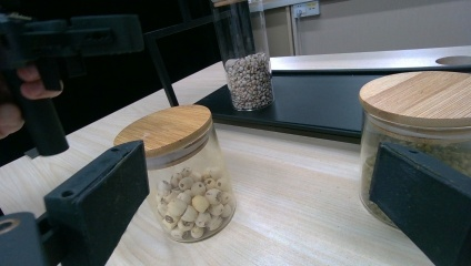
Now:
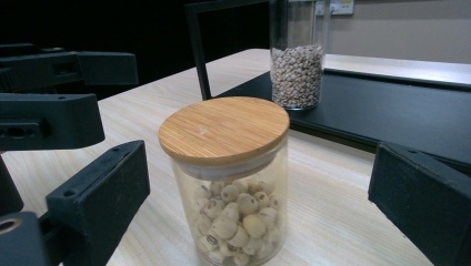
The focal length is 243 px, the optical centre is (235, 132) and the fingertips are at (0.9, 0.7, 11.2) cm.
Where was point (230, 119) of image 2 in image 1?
[168, 123]
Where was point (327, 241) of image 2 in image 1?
[267, 210]
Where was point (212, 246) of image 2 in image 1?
[171, 225]
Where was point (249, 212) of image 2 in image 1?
[197, 194]
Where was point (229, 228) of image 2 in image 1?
[180, 207]
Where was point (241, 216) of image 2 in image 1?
[191, 198]
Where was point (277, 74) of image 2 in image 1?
[231, 82]
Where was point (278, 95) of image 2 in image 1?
[236, 100]
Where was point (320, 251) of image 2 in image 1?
[260, 218]
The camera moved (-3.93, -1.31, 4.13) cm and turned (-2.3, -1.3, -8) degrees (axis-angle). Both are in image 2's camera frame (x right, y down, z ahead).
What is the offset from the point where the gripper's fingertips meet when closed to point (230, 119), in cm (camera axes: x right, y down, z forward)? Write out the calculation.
In image 1: (168, 123)
Lens distortion: small
Corrected for the turn = (168, 123) rotated by (2.3, 1.3, 8) degrees = (176, 104)
Shift in x = 176 - 230 = -54 px
Pixels from centre = 176 - 235 = -59 px
Depth = (focal length * move right - pixels from centre * move ahead) / shift = (243 * (-3.93) - (-59) * 4.13) / (-54) = (-954.99 - (-243.67)) / (-54) = -711.32 / (-54) = 13.2 cm
Right of the camera = (x - centre x) * depth / focal length = (230 - 235) * 13.2 / 243 = -0.3 cm
Down from the camera = (y - centre y) * depth / focal length = (119 - 132) * 13.2 / 243 = -0.7 cm
From the fingertips = (right, down, depth) - fingertips = (-0.3, -0.7, 13.2) - (0.9, 0.7, 11.2) = (-1.2, -1.4, 2.0) cm
Would the fingertips close on that exact spot? no
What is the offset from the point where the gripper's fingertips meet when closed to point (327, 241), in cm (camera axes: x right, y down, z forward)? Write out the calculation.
In image 1: (267, 210)
Lens distortion: small
Corrected for the turn = (267, 210) rotated by (2.3, 1.3, 8) degrees = (262, 204)
Shift in x = 262 - 327 = -65 px
Pixels from centre = 262 - 235 = 27 px
Depth = (focal length * move right - pixels from centre * move ahead) / shift = (243 * (-3.93) - 27 * 4.13) / (-65) = (-954.99 - 111.51) / (-65) = -1066.5 / (-65) = 16.4 cm
Right of the camera = (x - centre x) * depth / focal length = (327 - 235) * 16.4 / 243 = 6.2 cm
Down from the camera = (y - centre y) * depth / focal length = (241 - 132) * 16.4 / 243 = 7.4 cm
From the fingertips = (right, down, depth) - fingertips = (6.2, 7.4, 16.4) - (0.9, 0.7, 11.2) = (5.3, 6.7, 5.2) cm
Would the fingertips close on that exact spot? no
